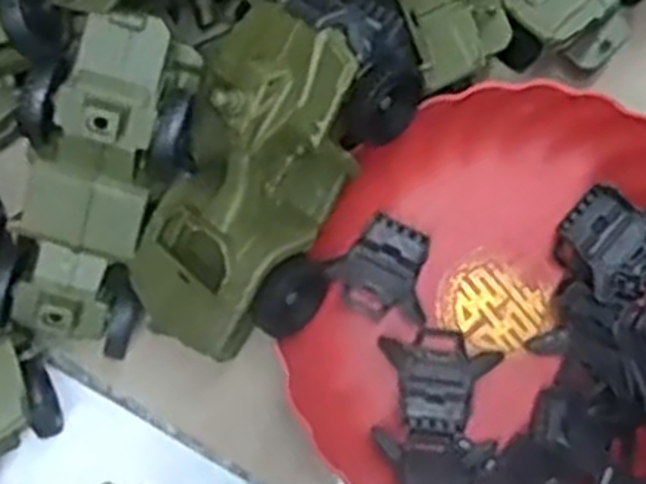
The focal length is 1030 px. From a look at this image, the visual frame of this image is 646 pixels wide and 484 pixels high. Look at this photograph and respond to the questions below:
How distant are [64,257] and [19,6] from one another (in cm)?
14.3

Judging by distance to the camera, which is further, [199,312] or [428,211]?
[428,211]

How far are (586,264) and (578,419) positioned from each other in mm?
86

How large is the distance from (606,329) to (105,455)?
29.0 centimetres

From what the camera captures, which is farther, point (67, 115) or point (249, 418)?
point (249, 418)

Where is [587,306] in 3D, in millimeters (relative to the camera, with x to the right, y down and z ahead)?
(146, 35, 569)

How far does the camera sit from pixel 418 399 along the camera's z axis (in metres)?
0.58

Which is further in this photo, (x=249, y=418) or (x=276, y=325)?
(x=249, y=418)

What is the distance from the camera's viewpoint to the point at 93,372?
0.61 metres

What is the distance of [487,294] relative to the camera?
59.5 centimetres

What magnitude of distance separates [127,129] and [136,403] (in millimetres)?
172

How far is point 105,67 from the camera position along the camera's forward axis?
1.690 feet

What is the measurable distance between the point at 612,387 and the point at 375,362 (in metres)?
0.13

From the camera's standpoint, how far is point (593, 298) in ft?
1.84

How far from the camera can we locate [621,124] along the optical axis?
56.2 cm

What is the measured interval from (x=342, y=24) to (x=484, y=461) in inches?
10.14

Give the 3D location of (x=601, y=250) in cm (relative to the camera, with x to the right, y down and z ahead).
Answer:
(15.3, 0.4, 56.5)

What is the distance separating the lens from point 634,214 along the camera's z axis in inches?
22.27

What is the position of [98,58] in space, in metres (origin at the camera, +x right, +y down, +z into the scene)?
(-0.112, -0.091, 0.513)

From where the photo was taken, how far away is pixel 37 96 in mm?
500

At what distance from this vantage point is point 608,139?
56.8 cm
